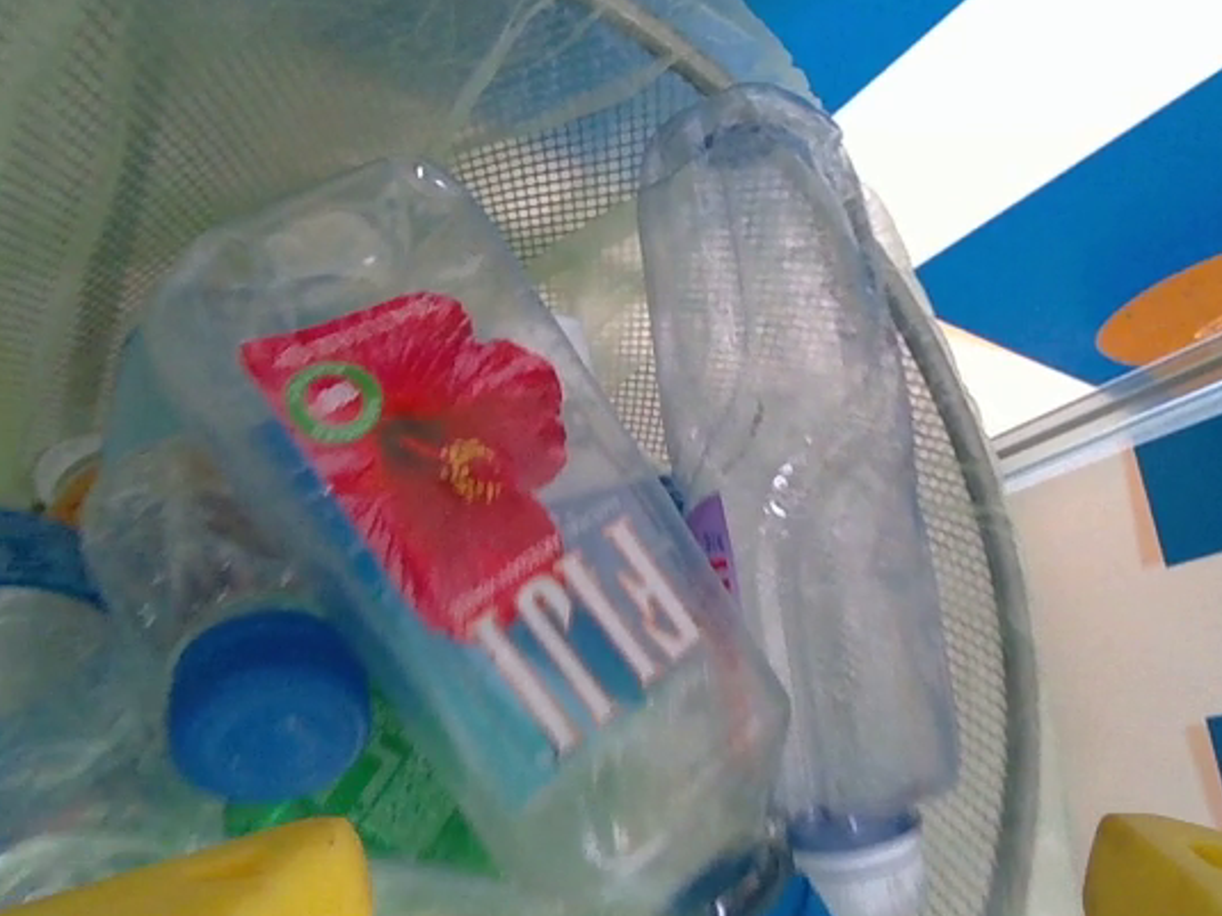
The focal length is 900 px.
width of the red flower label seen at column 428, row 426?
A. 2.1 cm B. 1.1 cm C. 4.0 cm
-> C
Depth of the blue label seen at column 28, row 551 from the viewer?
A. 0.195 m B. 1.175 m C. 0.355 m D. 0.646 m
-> A
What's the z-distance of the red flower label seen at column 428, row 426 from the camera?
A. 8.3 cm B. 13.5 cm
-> B
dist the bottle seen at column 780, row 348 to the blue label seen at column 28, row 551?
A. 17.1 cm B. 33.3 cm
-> A
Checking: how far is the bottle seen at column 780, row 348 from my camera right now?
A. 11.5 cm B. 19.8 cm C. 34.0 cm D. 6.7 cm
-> B
